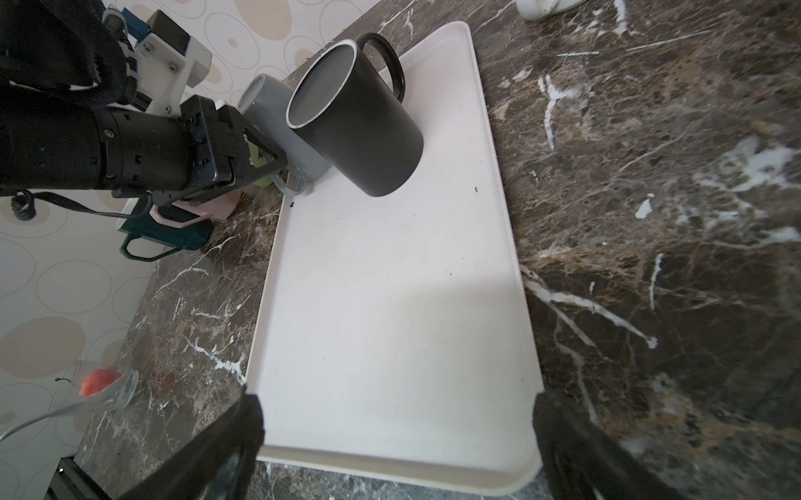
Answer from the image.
- From what you can see on screen, is the black mug at (364, 125) up or down from the pale tray at (390, 303)?
= up
- Name the horizontal side of the gripper, as seen in the picture, where the black mug at (364, 125) is.
= left
- If the gripper were moved 20 centimeters forward, would its fingertips stop short of the black mug at (364, 125)? Return a boolean.
= False
